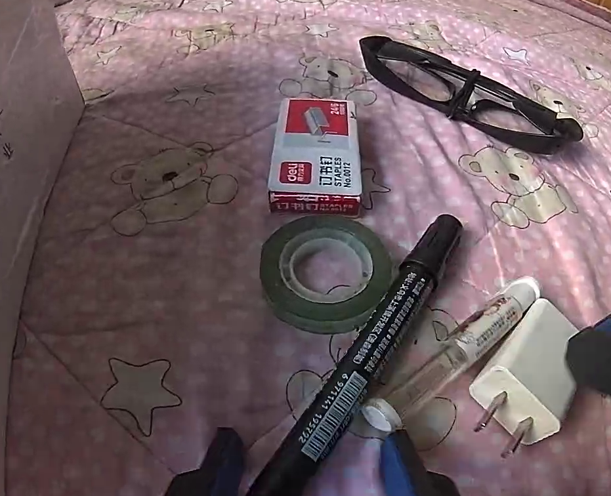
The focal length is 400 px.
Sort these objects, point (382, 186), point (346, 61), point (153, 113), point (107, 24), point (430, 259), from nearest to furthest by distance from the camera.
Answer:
point (430, 259) → point (382, 186) → point (153, 113) → point (346, 61) → point (107, 24)

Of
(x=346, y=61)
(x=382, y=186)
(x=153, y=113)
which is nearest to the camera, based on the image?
(x=382, y=186)

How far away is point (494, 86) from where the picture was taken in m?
0.21

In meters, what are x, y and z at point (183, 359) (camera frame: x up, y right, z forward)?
(-0.037, -0.043, 0.131)

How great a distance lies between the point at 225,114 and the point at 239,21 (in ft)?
0.52

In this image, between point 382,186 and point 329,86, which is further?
point 329,86

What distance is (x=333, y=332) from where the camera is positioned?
0.14 meters

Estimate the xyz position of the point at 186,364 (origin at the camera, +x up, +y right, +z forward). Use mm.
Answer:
(-39, -41, 130)

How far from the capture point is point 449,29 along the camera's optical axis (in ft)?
1.05

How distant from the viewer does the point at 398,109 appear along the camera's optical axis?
0.741 feet

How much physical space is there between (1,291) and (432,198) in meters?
0.19

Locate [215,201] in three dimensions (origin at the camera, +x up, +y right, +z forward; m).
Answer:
(0.021, -0.039, 0.176)

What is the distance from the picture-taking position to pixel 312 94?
232mm

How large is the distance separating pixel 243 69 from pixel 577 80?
0.30 m

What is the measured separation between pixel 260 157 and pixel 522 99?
0.16 m

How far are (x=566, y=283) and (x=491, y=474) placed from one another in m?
0.10

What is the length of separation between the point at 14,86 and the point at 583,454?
0.946 ft

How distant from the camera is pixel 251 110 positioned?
222 mm

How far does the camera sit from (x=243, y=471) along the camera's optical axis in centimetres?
10.7

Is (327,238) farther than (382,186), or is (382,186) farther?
(382,186)

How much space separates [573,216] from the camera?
180 millimetres

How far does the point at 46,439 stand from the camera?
0.365ft
